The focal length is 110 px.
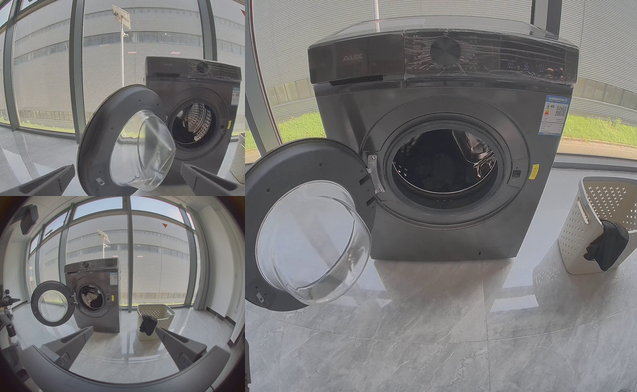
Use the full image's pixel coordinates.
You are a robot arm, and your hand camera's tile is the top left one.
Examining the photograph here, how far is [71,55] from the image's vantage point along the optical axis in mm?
1132

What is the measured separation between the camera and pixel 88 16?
1220mm

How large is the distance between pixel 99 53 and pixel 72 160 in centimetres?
117.5

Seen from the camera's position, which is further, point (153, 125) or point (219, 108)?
point (219, 108)

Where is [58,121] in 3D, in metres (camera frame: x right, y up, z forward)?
(-0.885, -0.317, 1.415)

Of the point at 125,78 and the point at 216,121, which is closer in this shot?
the point at 216,121

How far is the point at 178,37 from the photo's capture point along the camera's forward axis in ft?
3.545

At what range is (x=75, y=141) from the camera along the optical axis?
4.330ft

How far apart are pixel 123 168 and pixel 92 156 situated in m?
0.109

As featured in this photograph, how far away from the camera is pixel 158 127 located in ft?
1.222

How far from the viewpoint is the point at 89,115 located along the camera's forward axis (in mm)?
1352

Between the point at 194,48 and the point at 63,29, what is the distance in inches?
61.05

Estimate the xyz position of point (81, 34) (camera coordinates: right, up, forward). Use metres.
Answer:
(-0.486, 0.762, 1.222)

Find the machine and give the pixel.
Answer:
(195,112)

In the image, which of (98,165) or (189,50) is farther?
(189,50)

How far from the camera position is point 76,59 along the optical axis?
117.4cm

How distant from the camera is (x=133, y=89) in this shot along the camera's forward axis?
13.07 inches

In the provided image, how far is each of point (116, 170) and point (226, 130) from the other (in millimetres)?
695
